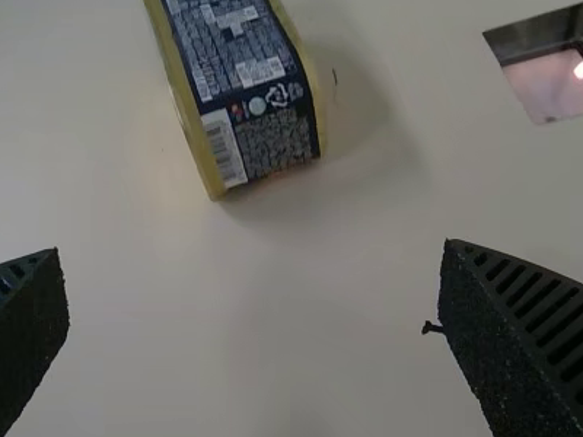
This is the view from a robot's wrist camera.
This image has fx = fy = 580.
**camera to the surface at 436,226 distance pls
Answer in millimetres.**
215mm.

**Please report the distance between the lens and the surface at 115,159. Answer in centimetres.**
27.0cm.

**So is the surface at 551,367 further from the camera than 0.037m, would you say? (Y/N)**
Y.

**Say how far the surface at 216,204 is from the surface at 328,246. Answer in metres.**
0.054m.

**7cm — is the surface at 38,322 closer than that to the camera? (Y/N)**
N.

